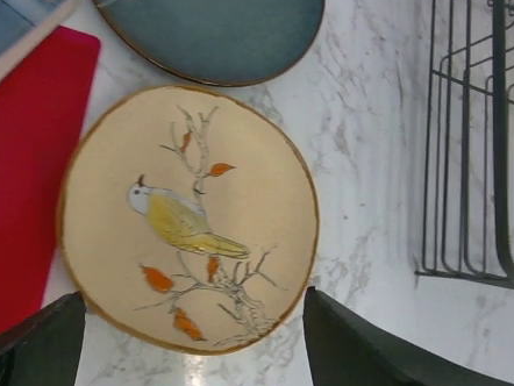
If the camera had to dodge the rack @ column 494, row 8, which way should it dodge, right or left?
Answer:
left
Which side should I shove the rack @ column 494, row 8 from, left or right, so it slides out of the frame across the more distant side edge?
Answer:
right
